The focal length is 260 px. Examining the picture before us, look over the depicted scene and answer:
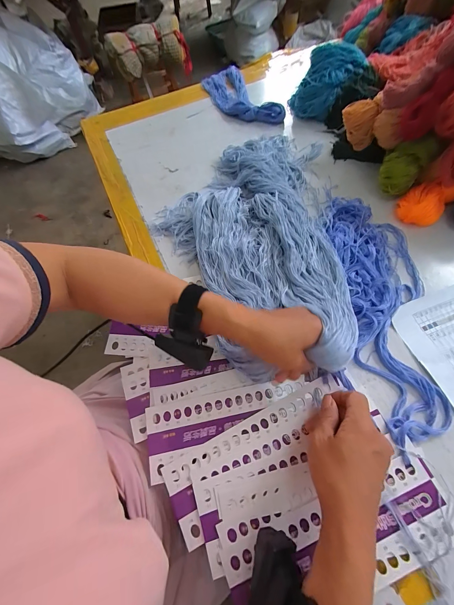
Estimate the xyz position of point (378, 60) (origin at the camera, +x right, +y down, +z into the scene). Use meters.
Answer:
(0.325, -0.517, 0.554)

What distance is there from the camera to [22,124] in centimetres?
146.3

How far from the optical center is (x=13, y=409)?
0.175 m

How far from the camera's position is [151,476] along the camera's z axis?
30.6cm

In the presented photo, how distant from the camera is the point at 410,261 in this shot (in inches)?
16.48

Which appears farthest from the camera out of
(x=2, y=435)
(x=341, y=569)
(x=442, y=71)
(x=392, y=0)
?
(x=392, y=0)

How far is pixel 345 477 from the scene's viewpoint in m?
0.227

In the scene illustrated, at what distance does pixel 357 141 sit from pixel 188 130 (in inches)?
15.05

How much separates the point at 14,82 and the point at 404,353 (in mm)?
2034

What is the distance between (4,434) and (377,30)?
3.363 feet

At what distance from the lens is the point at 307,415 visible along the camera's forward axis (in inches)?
12.85

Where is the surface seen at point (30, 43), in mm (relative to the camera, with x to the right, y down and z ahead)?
(-1158, -1523, 1526)

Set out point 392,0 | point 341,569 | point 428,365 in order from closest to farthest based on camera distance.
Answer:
1. point 341,569
2. point 428,365
3. point 392,0

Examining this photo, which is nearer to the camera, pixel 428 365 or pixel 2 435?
pixel 2 435

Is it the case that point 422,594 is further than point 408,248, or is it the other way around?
point 408,248

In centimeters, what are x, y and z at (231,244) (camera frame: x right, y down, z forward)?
(0.7, -9.2, 41.1)

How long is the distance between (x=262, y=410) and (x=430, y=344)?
0.252 metres

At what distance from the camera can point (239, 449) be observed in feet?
1.029

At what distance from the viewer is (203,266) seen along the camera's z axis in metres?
0.414

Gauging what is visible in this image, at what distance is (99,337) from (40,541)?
107.2 centimetres

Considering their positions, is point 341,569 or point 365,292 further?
point 365,292

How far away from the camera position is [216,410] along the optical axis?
335 mm

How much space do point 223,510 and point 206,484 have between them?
3.1 cm
